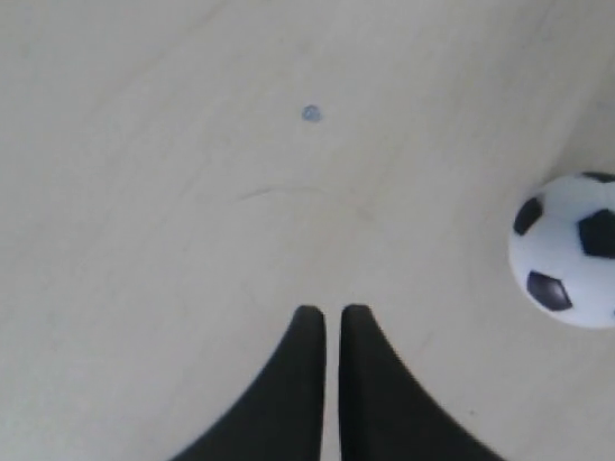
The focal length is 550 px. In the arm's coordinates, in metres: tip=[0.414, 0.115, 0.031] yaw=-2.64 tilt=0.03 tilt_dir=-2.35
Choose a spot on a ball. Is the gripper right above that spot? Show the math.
Ball: pixel (594, 239)
Where the gripper would land: (329, 272)
Gap right in the image ≈ 0.054 m
Gap up in the image ≈ 0.025 m
Image right, in the arm's axes = (cos(yaw), sin(yaw)) = (cos(-2.64), sin(-2.64)) = (-0.877, -0.481)
Image up, in the arm's axes = (-sin(yaw), cos(yaw)) = (0.481, -0.877)
Move = gap right × image right + gap up × image up = 0.054 × (-0.877, -0.481) + 0.025 × (0.481, -0.877) = (-0.035, -0.048) m
Target = tip + move = (0.414, 0.115) + (-0.035, -0.048) = (0.379, 0.067) m
Distance to move = √((-0.035)² + (-0.048)²) = 0.059 m
Lined up (within 0.02 m)? 0.059 ≥ 0.02, so no
